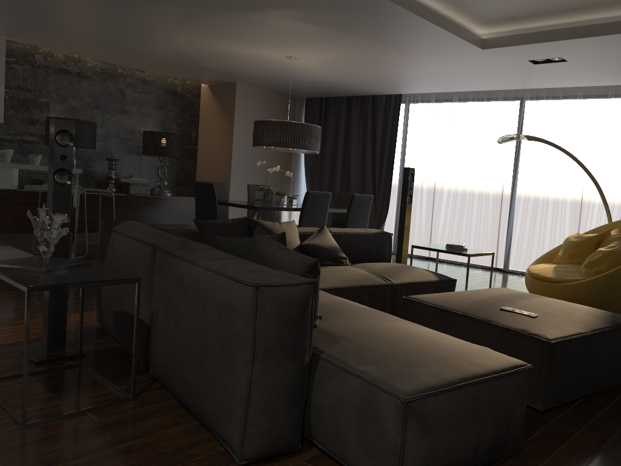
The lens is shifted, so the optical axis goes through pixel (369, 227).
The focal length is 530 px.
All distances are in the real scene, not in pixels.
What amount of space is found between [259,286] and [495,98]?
6545mm

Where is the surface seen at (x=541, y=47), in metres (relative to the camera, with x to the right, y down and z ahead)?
(1.63, -1.71, 5.05)

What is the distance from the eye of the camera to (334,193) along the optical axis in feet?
30.1

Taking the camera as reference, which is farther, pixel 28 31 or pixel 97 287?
pixel 28 31

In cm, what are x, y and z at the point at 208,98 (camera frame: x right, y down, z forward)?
(-263, -211, 872)

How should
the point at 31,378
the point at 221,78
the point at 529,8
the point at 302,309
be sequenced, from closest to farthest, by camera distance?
the point at 302,309 < the point at 31,378 < the point at 529,8 < the point at 221,78

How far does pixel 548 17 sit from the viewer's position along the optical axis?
4781 millimetres

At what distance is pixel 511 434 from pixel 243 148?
719cm

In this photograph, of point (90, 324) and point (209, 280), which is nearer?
point (209, 280)

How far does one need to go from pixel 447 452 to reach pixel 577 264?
377 centimetres

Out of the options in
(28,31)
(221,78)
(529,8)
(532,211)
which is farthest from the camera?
(221,78)

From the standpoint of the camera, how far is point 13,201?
6.35 metres

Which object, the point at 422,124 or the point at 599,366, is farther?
the point at 422,124

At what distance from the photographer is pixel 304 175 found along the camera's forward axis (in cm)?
969

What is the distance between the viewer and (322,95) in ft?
28.9

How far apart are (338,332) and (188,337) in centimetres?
61

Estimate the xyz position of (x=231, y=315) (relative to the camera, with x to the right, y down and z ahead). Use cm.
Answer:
(-51, 32, 196)

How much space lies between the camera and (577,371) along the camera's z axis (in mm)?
2720

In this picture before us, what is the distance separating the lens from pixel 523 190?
296 inches

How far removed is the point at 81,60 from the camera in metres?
7.40

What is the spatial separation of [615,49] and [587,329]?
127 inches

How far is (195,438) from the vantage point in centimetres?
211

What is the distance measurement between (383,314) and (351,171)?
20.8 ft
